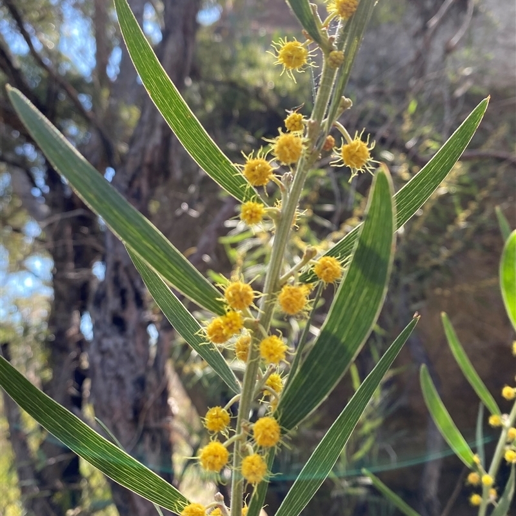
Measure the sunlit leaf @ (117, 209) for me, longest side. -> I'd say 5.7 cm.
Which one is farther, camera-wise: the narrow leaf @ (347, 310) or the pollen-covered flower head @ (356, 155)? -> The pollen-covered flower head is deeper.
